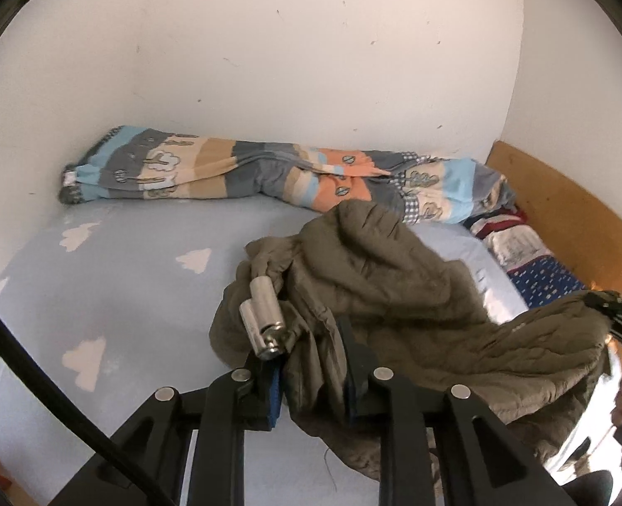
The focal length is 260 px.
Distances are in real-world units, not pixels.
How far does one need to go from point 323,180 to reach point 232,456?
2.439 ft

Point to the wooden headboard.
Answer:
[570,214]

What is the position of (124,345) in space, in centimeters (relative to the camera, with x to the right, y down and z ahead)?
(-28.5, 13.8, 29.4)

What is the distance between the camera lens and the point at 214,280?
1.480 feet

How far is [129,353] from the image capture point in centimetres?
28.8

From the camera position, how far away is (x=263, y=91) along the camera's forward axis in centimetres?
93.9

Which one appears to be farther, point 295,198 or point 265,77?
point 265,77

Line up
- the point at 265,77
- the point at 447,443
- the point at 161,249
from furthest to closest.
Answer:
the point at 265,77
the point at 161,249
the point at 447,443

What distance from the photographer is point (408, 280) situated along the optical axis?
15.28 inches

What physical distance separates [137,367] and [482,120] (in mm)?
1666

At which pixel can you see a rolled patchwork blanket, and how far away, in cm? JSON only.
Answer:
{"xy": [271, 177], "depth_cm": 71.2}

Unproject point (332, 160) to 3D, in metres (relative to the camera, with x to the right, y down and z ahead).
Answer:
(0.072, -0.311, 0.817)

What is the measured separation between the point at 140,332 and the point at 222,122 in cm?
98.6

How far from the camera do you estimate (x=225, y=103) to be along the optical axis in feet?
3.11

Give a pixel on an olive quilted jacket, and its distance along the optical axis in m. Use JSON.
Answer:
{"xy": [400, 281], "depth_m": 0.385}

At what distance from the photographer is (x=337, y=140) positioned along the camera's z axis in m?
1.10

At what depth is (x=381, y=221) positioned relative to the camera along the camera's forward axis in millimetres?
444

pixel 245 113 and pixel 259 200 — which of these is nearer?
pixel 259 200

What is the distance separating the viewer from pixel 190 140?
80.5 cm

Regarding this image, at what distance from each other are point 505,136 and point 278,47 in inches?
50.94

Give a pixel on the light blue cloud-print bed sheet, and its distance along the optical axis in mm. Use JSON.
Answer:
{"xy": [118, 297], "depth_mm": 361}
